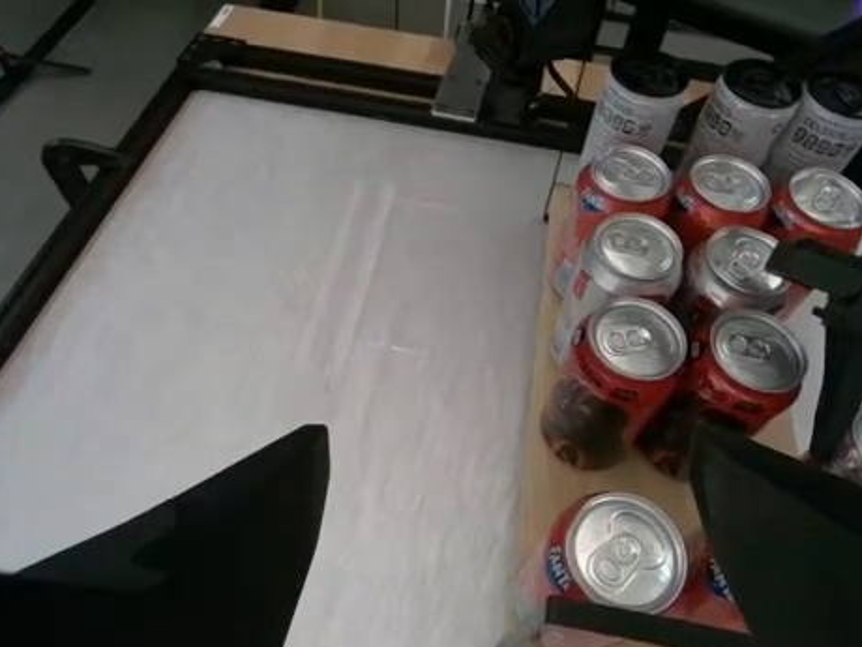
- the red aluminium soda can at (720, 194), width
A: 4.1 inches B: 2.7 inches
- B
